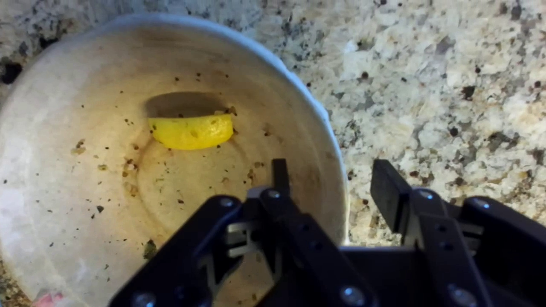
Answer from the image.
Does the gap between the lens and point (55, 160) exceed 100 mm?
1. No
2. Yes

2

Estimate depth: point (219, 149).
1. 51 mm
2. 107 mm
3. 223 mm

3

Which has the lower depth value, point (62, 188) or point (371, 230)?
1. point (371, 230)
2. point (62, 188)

2

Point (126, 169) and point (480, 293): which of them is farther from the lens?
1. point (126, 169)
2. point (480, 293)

1

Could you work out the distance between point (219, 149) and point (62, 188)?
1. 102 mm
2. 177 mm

1

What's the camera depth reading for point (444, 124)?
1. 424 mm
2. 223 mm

2

